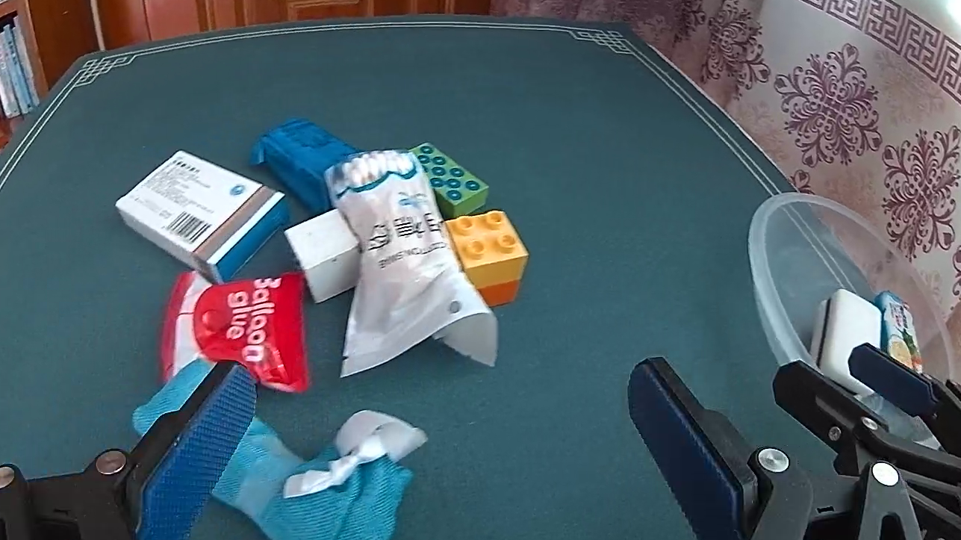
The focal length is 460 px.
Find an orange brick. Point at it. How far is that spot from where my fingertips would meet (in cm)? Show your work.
Where the fingertips would meet: pixel (443, 349), depth ≈ 13.1 cm
Orange brick: pixel (490, 250), depth ≈ 21.6 cm
Forward = object depth - fingertip depth = 21.6 - 13.1 = 8.5 cm
Right of the fingertips ≈ 2.2 cm
Down from the fingertips ≈ -2.5 cm
Distance = sqrt(forward^2 + right^2 + down^2) = sqrt(8.5^2 + 2.2^2 + (-2.5)^2) = 9.1 cm
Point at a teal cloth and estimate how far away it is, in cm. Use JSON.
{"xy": [322, 489], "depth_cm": 13.0}
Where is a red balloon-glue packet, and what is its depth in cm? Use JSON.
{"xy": [240, 325], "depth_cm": 19.0}
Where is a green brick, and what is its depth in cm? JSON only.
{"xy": [449, 179], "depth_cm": 28.7}
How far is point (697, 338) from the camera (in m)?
0.230
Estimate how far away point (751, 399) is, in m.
0.200
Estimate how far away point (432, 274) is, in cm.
19.4
